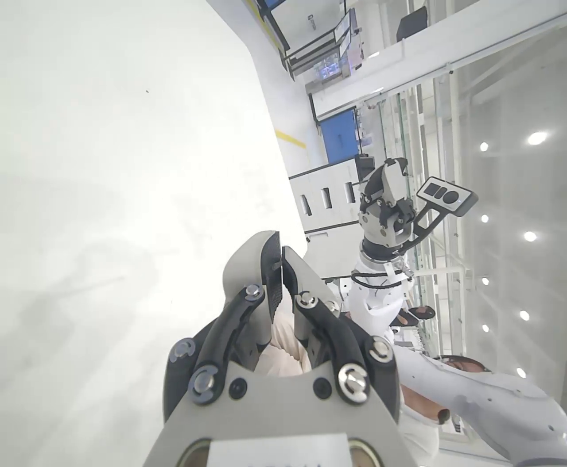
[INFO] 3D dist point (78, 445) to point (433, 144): 188.9 inches
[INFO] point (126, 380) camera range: 6.5 inches
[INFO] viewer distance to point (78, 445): 5.0 inches
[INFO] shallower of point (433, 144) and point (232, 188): point (232, 188)
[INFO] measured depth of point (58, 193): 5.7 inches
